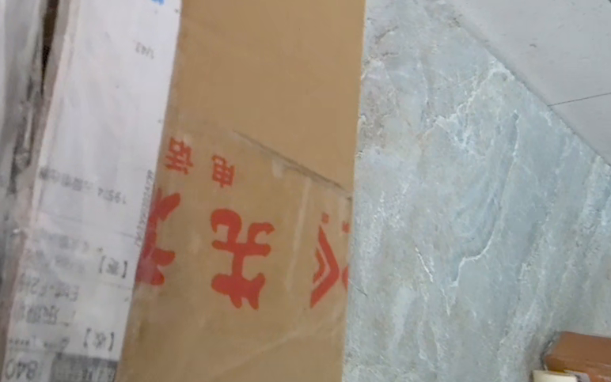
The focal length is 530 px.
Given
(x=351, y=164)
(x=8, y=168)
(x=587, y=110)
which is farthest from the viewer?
(x=587, y=110)

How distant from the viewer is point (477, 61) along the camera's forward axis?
509 millimetres

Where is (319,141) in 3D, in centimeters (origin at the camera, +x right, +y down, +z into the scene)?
(0.2, -1.2, 15.6)

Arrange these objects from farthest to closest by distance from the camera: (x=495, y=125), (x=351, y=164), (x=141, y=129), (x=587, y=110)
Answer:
(x=587, y=110) > (x=495, y=125) > (x=351, y=164) > (x=141, y=129)

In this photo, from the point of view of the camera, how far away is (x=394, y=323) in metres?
0.401

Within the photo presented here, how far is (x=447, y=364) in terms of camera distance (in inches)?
17.30

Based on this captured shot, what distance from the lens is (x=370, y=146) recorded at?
0.400 meters

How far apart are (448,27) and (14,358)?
17.68 inches

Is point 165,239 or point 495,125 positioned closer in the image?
point 165,239

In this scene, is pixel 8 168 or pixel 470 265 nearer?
pixel 8 168

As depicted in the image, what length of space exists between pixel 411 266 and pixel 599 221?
0.283 m

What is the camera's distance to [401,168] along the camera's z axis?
0.421m

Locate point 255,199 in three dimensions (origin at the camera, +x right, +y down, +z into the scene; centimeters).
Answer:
(-1.3, 0.2, 13.6)

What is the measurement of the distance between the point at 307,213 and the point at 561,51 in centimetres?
46.8

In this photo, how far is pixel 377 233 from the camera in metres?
0.395

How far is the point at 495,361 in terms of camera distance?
483 mm

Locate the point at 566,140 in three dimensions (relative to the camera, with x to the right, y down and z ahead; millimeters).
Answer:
(218, -47, 603)

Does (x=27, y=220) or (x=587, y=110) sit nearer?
(x=27, y=220)

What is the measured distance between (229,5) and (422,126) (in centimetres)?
32.5

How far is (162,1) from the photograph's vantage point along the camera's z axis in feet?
0.384

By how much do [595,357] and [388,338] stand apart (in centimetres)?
19.3

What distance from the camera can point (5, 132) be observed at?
0.090 metres

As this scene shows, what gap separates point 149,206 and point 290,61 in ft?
0.193
